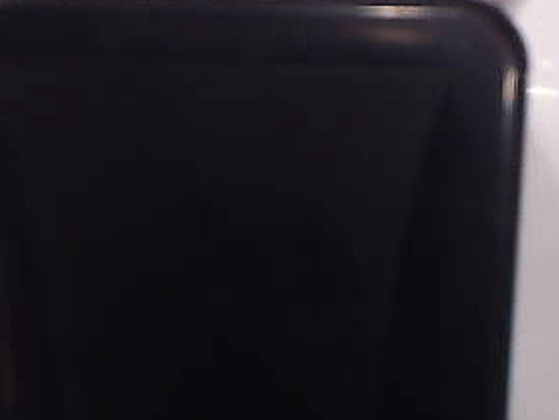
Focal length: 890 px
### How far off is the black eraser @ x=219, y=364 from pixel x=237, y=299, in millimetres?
6 millimetres.

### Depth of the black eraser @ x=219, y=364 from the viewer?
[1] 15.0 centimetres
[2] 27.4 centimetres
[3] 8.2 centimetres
3

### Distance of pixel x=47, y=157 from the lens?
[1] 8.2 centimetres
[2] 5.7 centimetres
1

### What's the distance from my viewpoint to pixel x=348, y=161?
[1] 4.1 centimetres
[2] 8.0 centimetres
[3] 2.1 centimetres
2

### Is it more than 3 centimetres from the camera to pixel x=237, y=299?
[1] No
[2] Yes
2

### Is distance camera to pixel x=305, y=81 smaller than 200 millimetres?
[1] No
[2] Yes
2

